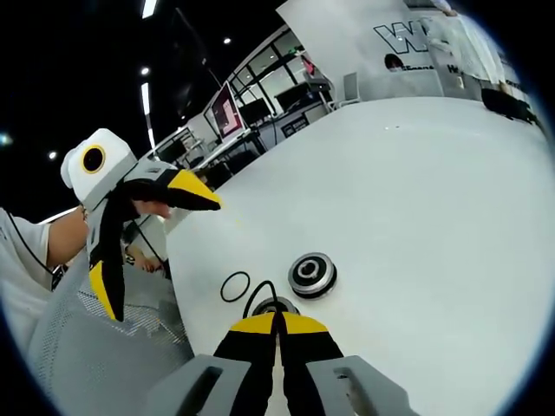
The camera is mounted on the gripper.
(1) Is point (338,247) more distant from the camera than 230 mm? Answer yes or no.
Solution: No
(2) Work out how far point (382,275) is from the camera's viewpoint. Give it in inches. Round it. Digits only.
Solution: 5
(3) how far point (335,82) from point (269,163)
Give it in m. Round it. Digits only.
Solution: 2.05
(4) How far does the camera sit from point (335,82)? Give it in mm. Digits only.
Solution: 1703
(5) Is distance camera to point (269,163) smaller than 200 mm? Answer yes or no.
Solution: No
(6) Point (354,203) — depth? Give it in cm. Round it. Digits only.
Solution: 22
